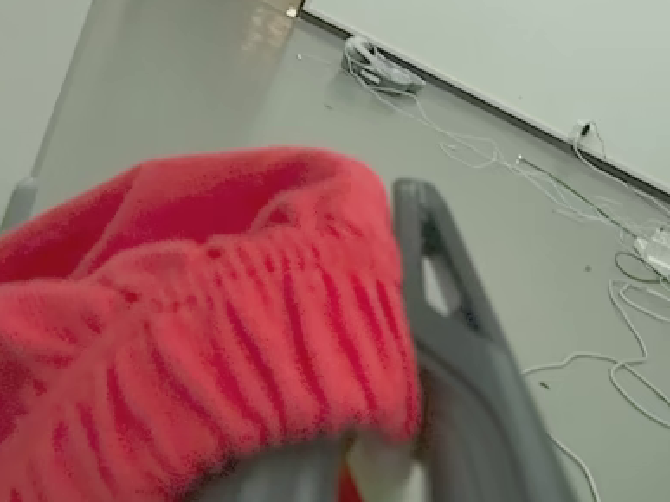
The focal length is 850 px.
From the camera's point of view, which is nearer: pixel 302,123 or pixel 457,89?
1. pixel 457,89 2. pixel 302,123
2.
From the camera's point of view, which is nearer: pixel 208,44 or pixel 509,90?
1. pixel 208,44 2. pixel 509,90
1.
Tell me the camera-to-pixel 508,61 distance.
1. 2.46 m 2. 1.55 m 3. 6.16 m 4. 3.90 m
4.
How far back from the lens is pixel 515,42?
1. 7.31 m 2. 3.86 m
2.
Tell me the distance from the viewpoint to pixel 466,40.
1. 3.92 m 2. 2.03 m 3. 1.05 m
1.
